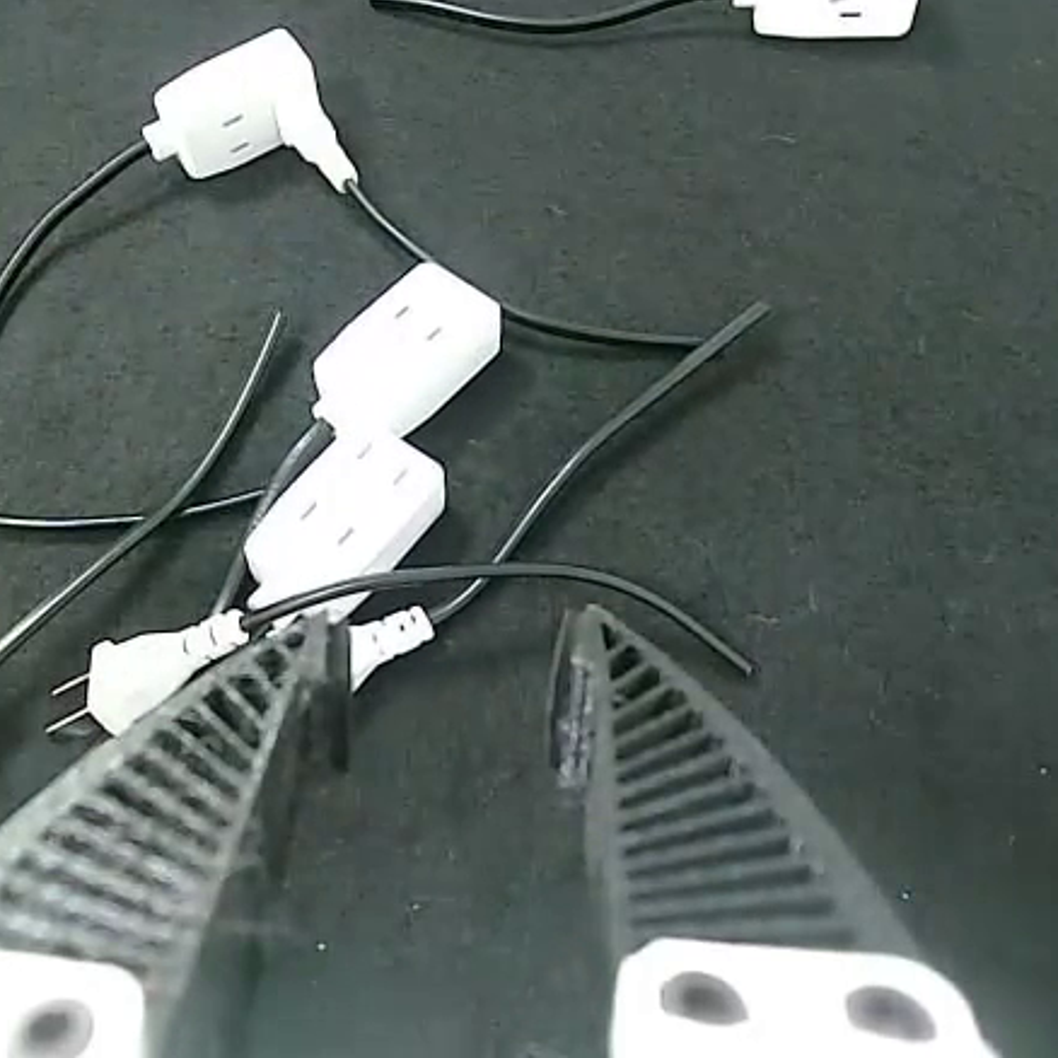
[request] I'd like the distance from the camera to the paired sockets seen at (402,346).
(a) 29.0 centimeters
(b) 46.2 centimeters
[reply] a
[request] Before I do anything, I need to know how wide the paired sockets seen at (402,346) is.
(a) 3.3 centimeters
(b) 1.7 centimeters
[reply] a
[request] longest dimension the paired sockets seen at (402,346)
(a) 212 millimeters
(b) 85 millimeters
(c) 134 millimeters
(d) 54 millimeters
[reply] d
